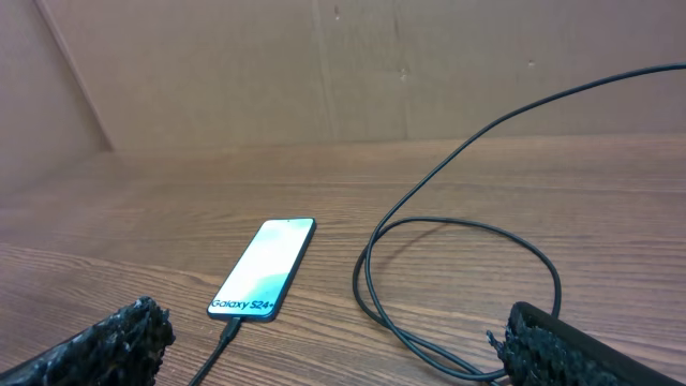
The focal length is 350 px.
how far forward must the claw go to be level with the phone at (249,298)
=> 7.8 inches
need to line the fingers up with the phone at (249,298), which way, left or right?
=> Left
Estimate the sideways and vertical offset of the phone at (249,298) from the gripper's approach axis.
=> Left: 3.6 inches / down: 6.7 inches
